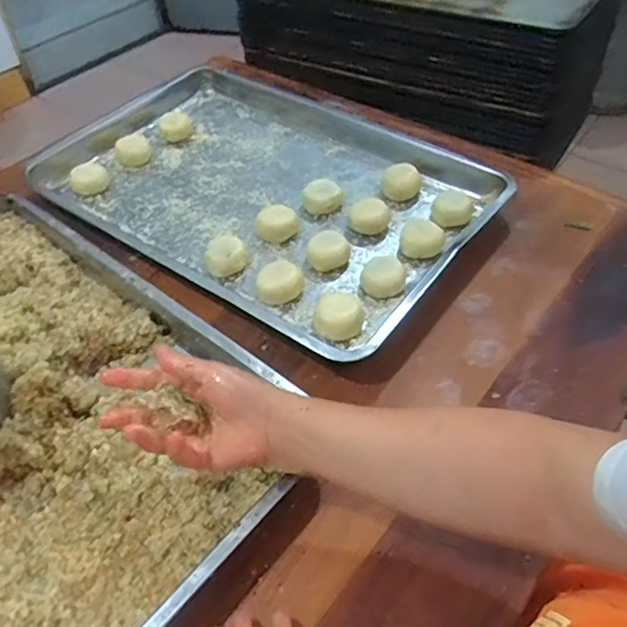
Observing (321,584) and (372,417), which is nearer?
(372,417)

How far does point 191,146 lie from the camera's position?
0.936 metres

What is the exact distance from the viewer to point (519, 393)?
0.610 meters

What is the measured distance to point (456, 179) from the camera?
2.687 feet

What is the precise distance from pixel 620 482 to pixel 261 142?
2.500ft

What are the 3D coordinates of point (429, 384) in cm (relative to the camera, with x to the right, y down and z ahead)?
(12.7, 7.8, 63.7)

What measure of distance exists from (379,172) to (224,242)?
28.3 cm

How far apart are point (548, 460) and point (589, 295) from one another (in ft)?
1.212

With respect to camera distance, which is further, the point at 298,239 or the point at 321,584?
the point at 298,239

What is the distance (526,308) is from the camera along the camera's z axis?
0.675 m

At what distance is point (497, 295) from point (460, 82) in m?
0.429

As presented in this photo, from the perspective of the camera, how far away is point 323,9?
3.223 feet

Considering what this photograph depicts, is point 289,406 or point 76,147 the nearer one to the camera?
point 289,406

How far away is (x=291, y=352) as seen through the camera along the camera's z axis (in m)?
0.645

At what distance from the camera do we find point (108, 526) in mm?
496

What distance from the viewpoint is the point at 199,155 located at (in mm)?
918

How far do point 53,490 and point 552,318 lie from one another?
0.543 metres

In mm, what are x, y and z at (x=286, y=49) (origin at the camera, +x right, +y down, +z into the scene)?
(-49, -485, 1071)

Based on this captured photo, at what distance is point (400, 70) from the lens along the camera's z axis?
0.984 m

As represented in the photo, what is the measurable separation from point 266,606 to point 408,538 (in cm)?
13.2

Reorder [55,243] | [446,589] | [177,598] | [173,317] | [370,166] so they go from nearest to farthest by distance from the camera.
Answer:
[177,598], [446,589], [173,317], [55,243], [370,166]

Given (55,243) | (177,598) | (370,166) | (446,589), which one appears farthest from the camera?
(370,166)

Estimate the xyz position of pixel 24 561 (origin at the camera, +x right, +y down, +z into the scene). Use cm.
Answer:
(-23.8, 20.4, 48.1)
